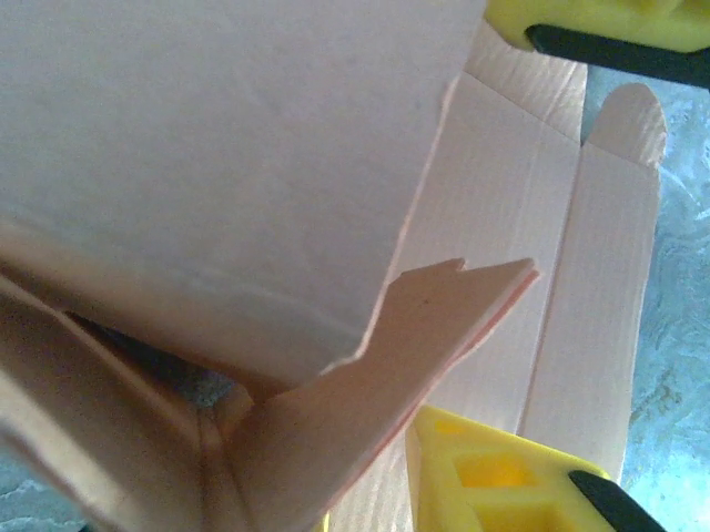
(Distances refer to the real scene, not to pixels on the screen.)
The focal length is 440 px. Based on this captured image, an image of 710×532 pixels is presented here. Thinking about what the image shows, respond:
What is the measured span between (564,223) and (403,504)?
13.5 centimetres

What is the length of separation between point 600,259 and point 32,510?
216 mm

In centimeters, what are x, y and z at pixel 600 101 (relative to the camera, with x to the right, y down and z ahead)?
(11.8, -8.1, 21.1)

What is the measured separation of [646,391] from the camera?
7.00 inches

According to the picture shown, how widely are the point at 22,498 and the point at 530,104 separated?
22.8 centimetres

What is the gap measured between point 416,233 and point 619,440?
4.47 inches

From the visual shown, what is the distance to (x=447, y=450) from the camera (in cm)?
6.9

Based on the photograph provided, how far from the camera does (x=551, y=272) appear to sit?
184mm

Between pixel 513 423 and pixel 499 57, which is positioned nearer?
pixel 513 423

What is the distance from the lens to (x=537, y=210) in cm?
19.0

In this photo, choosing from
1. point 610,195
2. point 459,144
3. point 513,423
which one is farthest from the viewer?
point 610,195

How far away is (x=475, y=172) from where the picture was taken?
7.11 inches

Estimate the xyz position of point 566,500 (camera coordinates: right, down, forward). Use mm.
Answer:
(27, 30, 56)

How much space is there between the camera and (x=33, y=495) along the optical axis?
10.4 cm

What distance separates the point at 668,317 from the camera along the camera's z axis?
7.55 inches

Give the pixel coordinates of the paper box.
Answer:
[222, 144]

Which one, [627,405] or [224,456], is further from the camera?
[627,405]

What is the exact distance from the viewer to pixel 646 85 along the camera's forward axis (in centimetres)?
22.2
